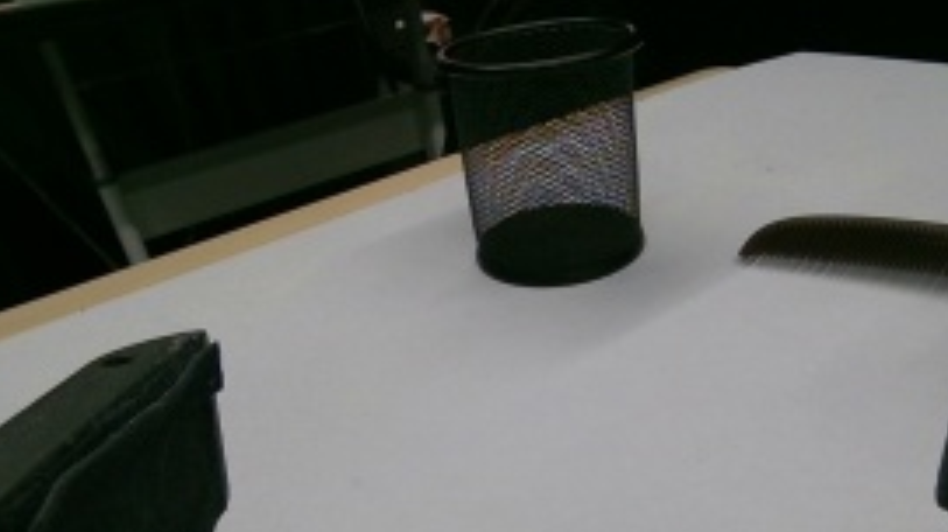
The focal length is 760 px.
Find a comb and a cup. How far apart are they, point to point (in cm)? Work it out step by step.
Comb: pixel (890, 253), depth ≈ 32.0 cm
Cup: pixel (547, 152), depth ≈ 31.7 cm
Difference in the image plane ≈ 15.1 cm
Depth difference = 32.0 - 31.7 = 0.3 cm
Total distance = sqrt(difference in the image plane^2 + depth difference^2) = sqrt(15.1^2 + 0.3^2) = 15.1 cm
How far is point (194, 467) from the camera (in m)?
0.084
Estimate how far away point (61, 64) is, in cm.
136.4
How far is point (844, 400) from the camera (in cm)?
25.9
